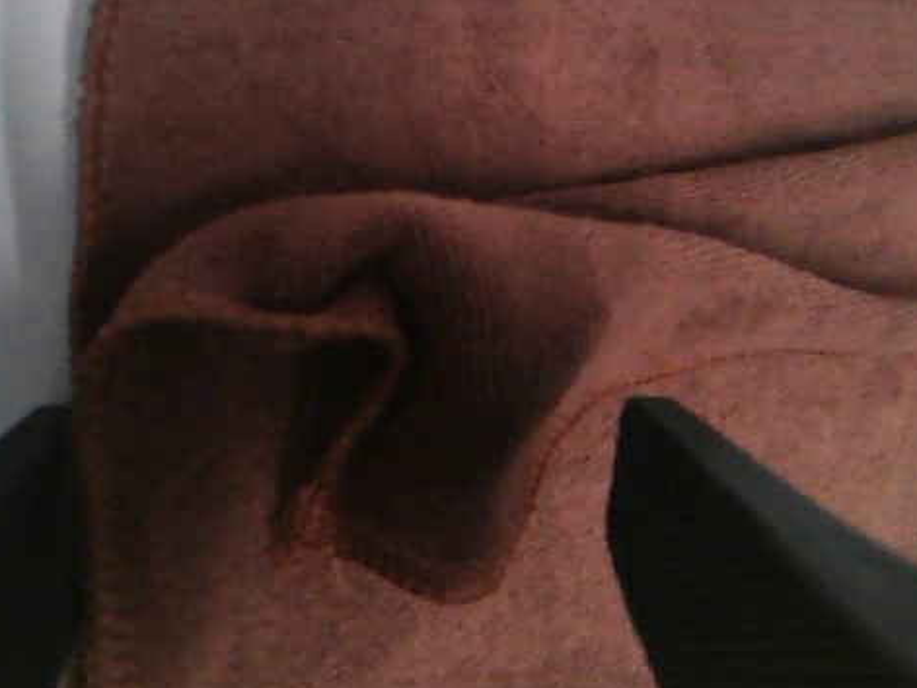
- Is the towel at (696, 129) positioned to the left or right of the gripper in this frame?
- right
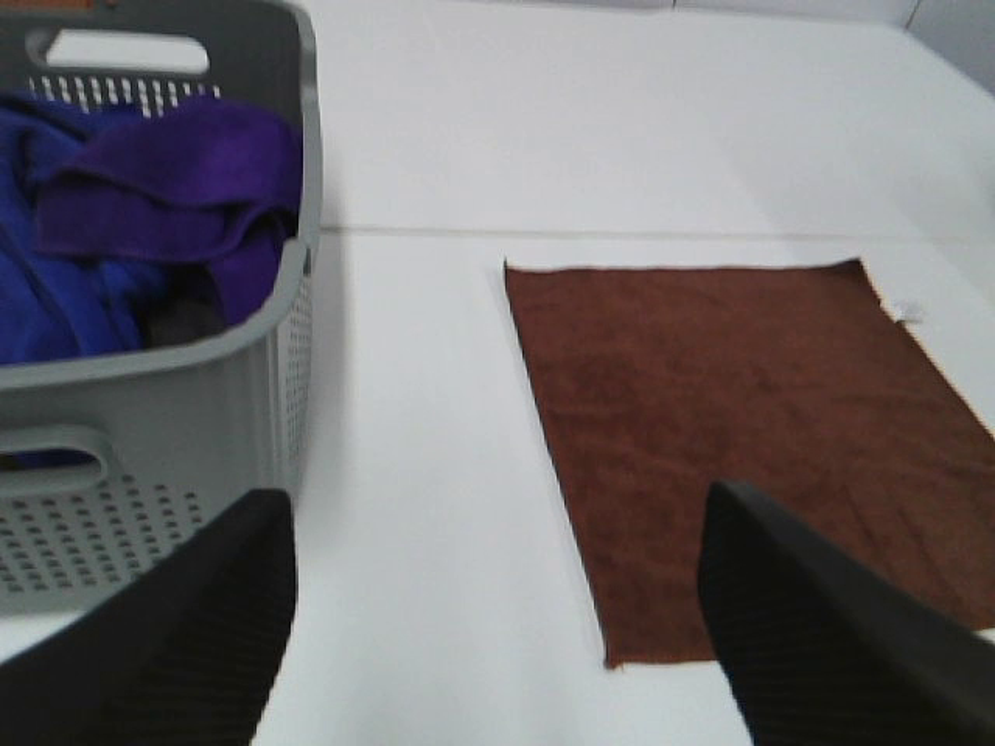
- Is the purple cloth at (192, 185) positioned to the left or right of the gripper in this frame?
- left
